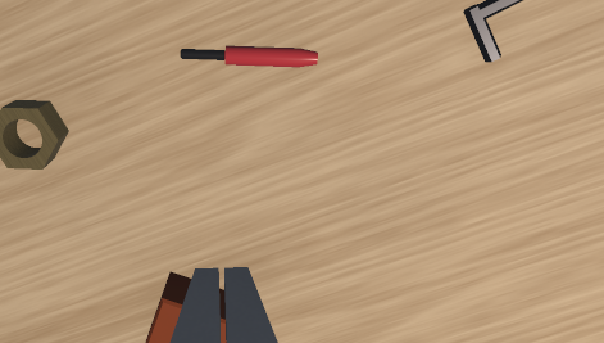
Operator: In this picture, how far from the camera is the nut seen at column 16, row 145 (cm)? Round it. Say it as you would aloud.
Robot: Twenty-three centimetres.
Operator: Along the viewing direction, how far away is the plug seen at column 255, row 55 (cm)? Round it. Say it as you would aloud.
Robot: Twenty-three centimetres.
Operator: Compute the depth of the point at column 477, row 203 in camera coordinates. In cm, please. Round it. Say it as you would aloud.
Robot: Twenty-six centimetres.
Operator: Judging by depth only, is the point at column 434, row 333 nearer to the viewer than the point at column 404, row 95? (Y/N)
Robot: N.
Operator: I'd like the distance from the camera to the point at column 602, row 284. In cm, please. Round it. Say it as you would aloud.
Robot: Twenty-seven centimetres.
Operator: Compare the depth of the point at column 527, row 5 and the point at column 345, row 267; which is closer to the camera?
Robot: The point at column 527, row 5.
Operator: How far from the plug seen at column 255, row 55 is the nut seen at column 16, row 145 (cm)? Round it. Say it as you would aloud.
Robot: Eleven centimetres.
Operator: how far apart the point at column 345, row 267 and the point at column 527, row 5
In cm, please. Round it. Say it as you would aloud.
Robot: Thirteen centimetres.
